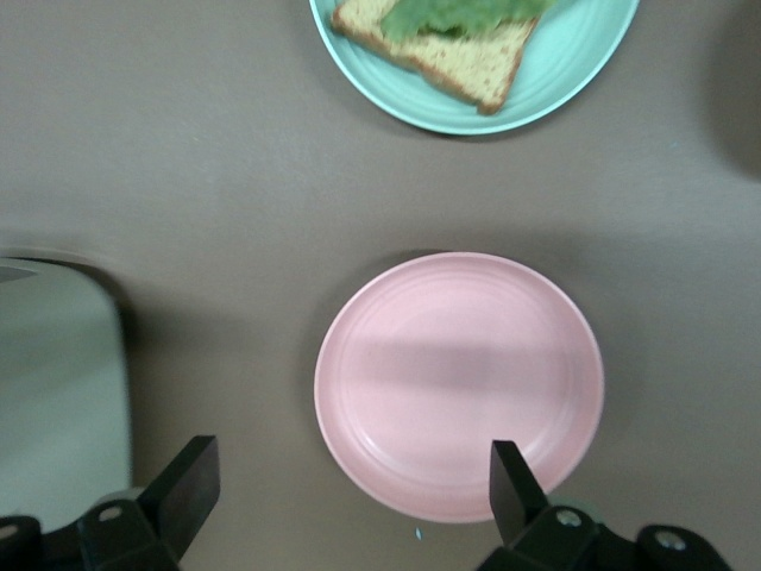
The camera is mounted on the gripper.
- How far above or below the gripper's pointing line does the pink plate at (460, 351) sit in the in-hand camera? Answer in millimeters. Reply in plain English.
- In the gripper's frame, the pink plate at (460, 351) sits relative to its pointing line, up or down, at 3 millimetres up.
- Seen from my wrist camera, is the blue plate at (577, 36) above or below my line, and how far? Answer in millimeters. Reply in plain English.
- Seen from the wrist camera, the blue plate at (577, 36) sits off the gripper axis vertically, at 210 millimetres up.
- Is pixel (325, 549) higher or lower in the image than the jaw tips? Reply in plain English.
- In the image, pixel (325, 549) appears lower than the jaw tips.
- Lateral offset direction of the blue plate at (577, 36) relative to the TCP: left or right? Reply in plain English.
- For alignment with the blue plate at (577, 36), the direction of travel is right.
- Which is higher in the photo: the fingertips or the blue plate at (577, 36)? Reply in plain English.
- In the photo, the blue plate at (577, 36) appears higher than the fingertips.
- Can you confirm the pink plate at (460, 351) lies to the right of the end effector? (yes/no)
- Yes
